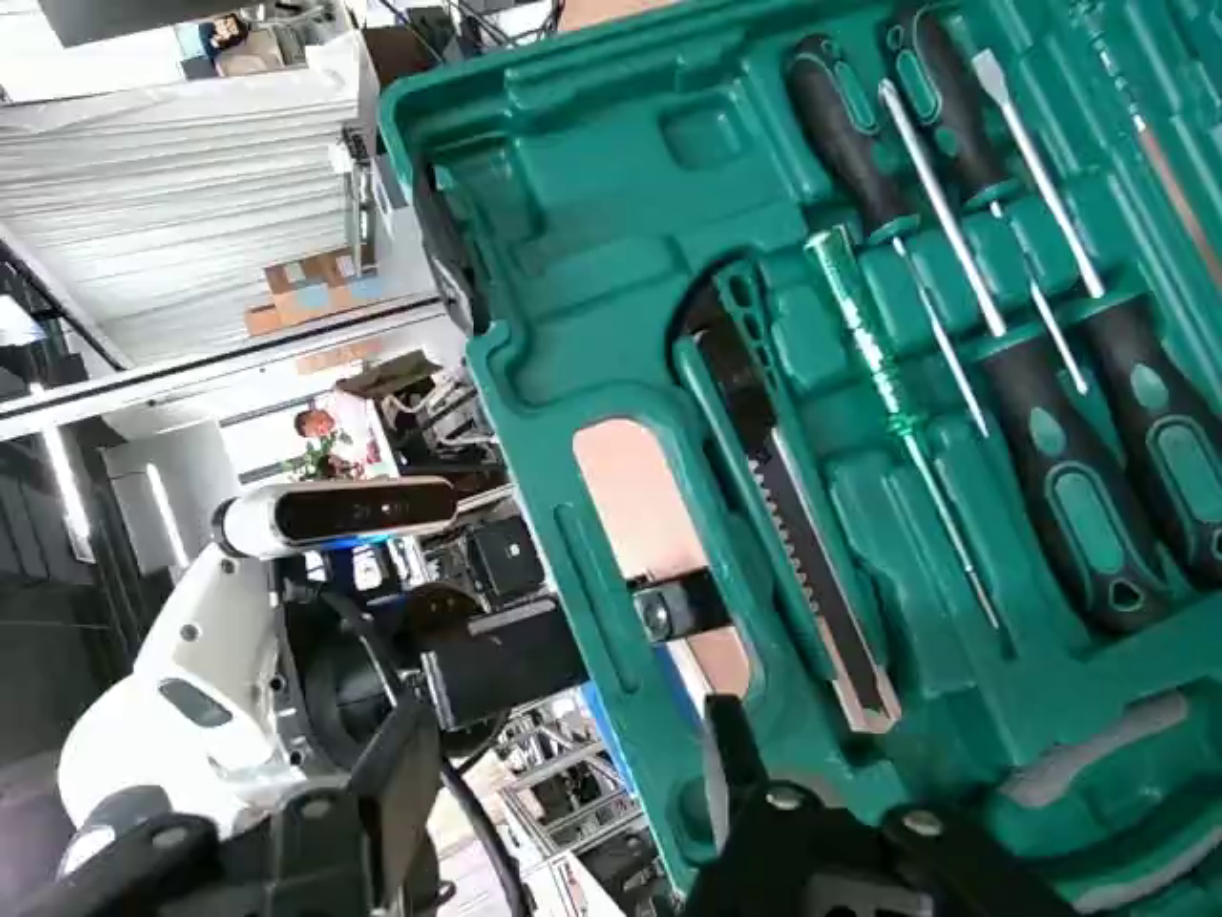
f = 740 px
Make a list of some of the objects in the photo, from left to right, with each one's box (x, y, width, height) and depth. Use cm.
1. cardboard box: [361, 10, 92, 80], 102.2 cm
2. green voltage tester screwdriver: [787, 34, 383, 598], 22.5 cm
3. black handled screwdriver: [880, 10, 290, 622], 24.2 cm
4. green voltage tester screwdriver: [880, 8, 342, 578], 23.3 cm

